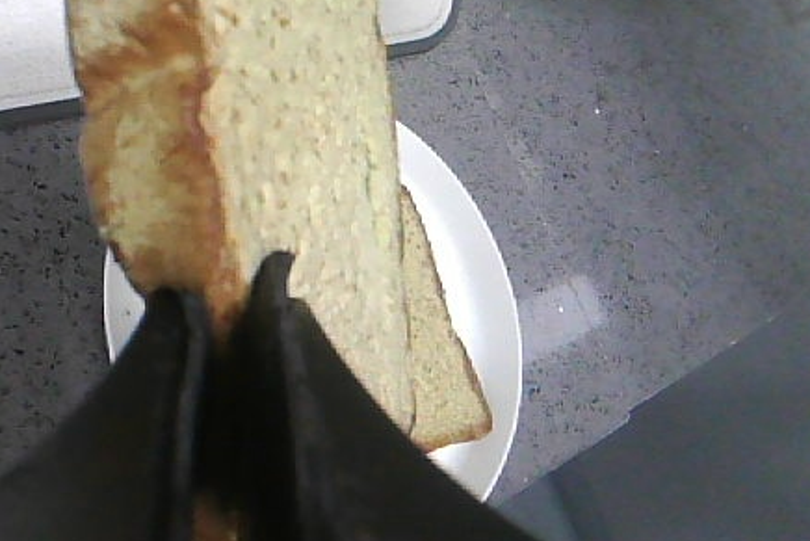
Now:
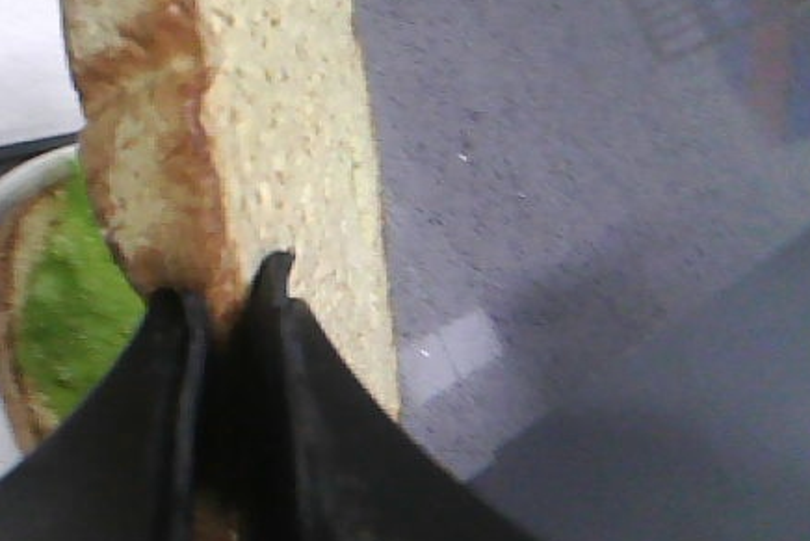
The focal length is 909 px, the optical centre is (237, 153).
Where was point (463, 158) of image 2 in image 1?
[597, 112]
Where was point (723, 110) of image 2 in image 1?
out of view
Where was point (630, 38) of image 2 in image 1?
out of view
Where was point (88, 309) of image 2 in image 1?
hidden
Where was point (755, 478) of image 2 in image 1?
out of view
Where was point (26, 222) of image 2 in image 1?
hidden
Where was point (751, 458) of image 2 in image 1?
out of view
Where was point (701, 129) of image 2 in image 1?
out of view
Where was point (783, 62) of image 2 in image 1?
out of view
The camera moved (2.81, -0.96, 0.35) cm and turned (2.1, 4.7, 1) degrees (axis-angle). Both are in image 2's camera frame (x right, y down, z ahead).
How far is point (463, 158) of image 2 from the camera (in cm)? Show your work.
Same point in image 1: (597, 112)
Lens distortion: small
With the camera's turn undone = (597, 112) rotated by (-2.1, -4.7, -1) degrees = (512, 141)
Shift in x = 512 - 463 = 49 px
Pixels from centre = 512 - 237 = 275 px
Depth = (focal length * move right - pixels from centre * move ahead) / shift = (909 * 2.81 - 275 * 0.35) / 49 = (2554.29 - 96.25) / 49 = 2458.04 / 49 = 50.2 cm
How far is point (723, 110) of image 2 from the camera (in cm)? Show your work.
Same point in image 1: out of view, so can't triangulate
Depth ≈ 68.7 cm
